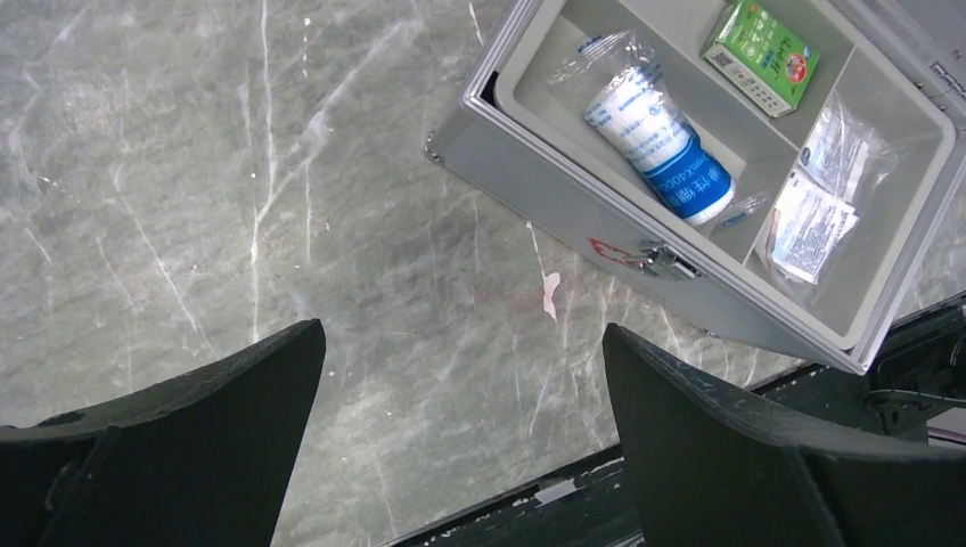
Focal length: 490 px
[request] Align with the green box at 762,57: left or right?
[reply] right
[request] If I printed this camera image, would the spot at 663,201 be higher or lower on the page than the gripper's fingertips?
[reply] higher
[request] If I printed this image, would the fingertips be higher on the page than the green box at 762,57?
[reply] no
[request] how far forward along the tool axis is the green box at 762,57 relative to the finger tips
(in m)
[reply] 0.17m
